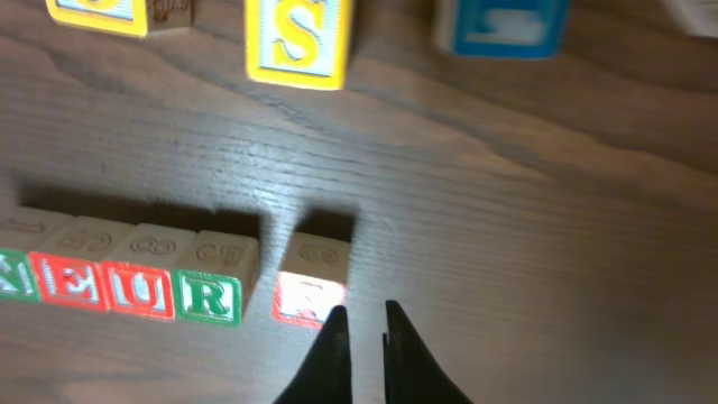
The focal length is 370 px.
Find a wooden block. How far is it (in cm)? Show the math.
Location: (312, 276)
Endpoints: (303, 326), (321, 236)
Span in pixels = sqrt((321 - 303)^2 + (326 - 236)^2) = 92 px
Physical span ≈ 4.1 cm
Distance = focal length * physical span / span in pixels = 370 * 4.1 / 92 = 16.5 cm
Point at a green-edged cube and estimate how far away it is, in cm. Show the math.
Location: (208, 293)
Endpoints: (173, 293), (240, 302)
Span in pixels = sqrt((240 - 173)^2 + (302 - 293)^2) = 68 px
Physical span ≈ 2.9 cm
Distance = focal length * physical span / span in pixels = 370 * 2.9 / 68 = 15.8 cm
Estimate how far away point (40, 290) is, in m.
0.16
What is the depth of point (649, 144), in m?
0.15
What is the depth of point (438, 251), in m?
0.18
